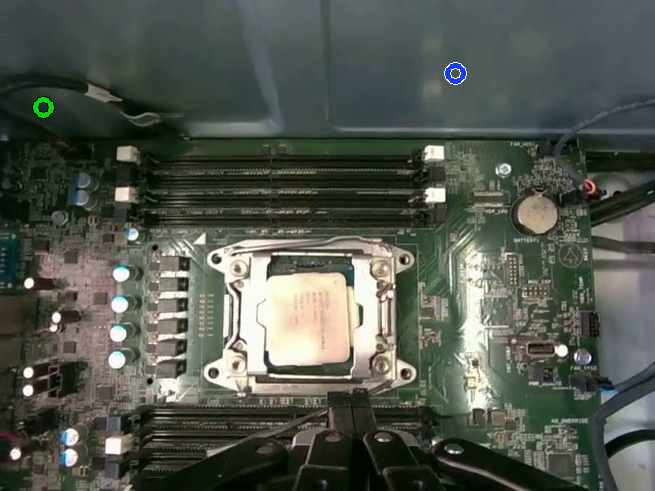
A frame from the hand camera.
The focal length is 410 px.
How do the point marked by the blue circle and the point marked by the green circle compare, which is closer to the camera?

Looks like the point marked by the blue circle.

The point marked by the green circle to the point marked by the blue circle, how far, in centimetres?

17.3 centimeters or so.

